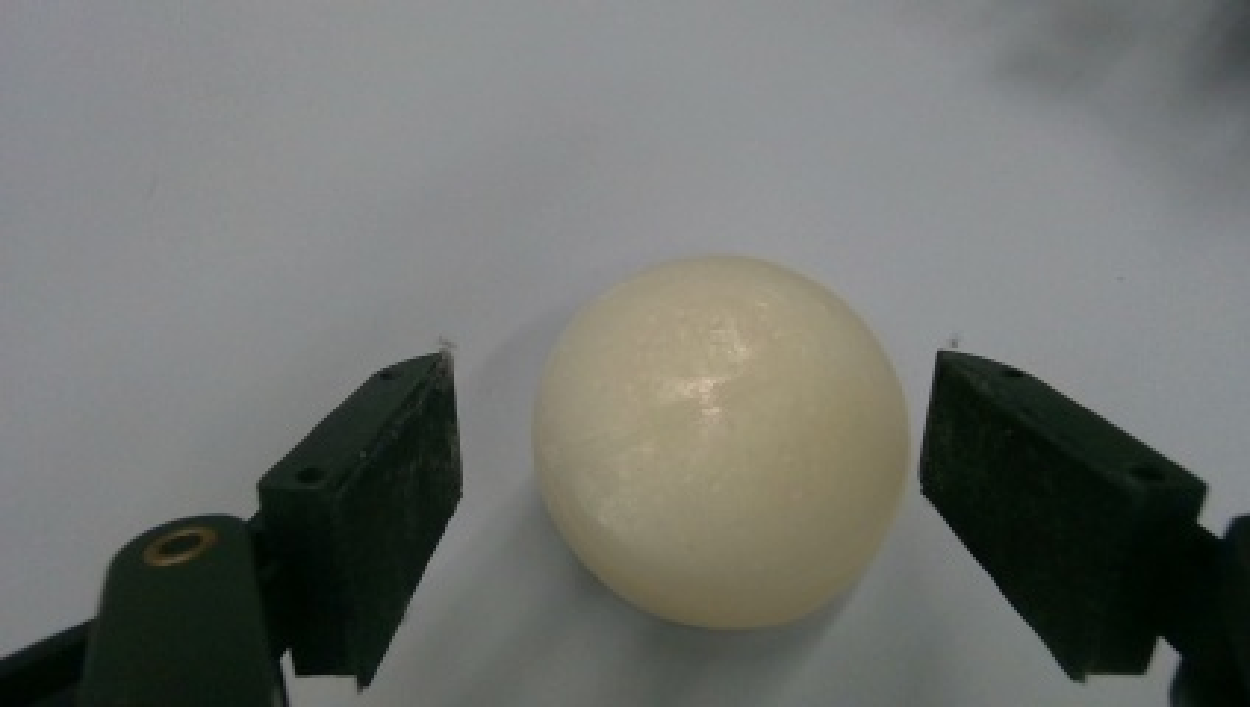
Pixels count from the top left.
Find the cream soap ball. Give the pixel, then the depth in centimetres. (720,440), 10.4 centimetres
